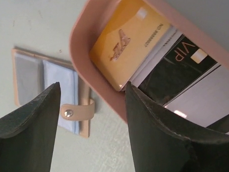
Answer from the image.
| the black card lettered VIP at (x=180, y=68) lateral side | right |
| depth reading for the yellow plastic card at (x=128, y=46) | 0.202 m |
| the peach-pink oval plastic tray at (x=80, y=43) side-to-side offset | left by 0.012 m |
